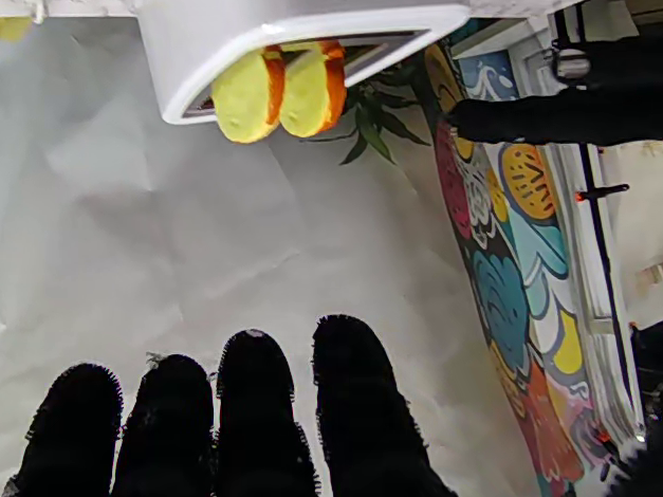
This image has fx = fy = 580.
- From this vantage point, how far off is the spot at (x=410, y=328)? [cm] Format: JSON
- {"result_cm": 110.4}
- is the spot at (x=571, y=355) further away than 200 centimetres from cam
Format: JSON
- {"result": false}
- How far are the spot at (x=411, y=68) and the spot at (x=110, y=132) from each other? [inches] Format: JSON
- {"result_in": 27.1}
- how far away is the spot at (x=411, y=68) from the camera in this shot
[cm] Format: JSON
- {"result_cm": 128.8}
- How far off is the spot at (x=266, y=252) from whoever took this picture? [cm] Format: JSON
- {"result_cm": 99.8}
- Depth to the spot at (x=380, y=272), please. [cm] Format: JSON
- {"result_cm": 109.0}
